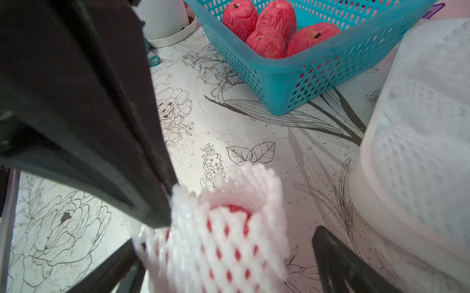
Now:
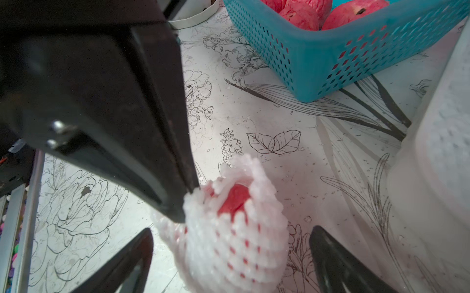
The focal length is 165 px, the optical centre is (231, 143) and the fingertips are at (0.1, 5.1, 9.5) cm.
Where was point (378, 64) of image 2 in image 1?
[337, 78]
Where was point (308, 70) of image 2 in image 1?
[275, 89]
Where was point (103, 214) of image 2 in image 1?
[84, 240]
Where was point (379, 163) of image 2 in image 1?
[343, 167]
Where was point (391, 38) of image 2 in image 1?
[342, 59]
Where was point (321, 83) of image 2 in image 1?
[288, 99]
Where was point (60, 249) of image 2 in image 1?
[38, 282]
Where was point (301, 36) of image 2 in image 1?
[263, 64]
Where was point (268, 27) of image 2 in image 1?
[236, 53]
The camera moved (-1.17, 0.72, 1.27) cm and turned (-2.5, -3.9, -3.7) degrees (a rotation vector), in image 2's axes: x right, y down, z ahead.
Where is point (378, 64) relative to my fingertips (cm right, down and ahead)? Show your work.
Same point in image 1: (337, 78)
Lens distortion: small
Corrected for the turn = (337, 78) rotated by (2.5, 3.9, 3.7) degrees = (360, 74)
Disparity in x = 360 − 378 = -18 px
Pixels from centre = 360 − 231 = 129 px
Depth = (focal length × move right − pixels from centre × move ahead) / disparity = (165 × (-1.17) − 129 × 1.27) / (-18) = (-193.05 − 163.83) / (-18) = -356.88 / (-18) = 19.8 cm
Right of the camera ≈ 17.8 cm
Down from the camera ≈ -8.9 cm
Offset = (right, down, depth) − fingertips = (17.8, -8.9, 19.8) − (0.1, 5.1, 9.5) = (17.7, -14.0, 10.3) cm
Between the fingers? no
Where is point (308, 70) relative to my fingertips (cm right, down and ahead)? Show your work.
Same point in image 1: (275, 89)
Lens distortion: small
Corrected for the turn = (275, 89) rotated by (2.5, 3.9, 3.7) degrees = (292, 83)
Disparity in x = 292 − 308 = -16 px
Pixels from centre = 292 − 231 = 61 px
Depth = (focal length × move right − pixels from centre × move ahead) / disparity = (165 × (-1.17) − 61 × 1.27) / (-16) = (-193.05 − 77.47) / (-16) = -270.52 / (-16) = 16.9 cm
Right of the camera ≈ 7.9 cm
Down from the camera ≈ -7.0 cm
Offset = (right, down, depth) − fingertips = (7.9, -7.0, 16.9) − (0.1, 5.1, 9.5) = (7.8, -12.1, 7.4) cm
Between the fingers? no
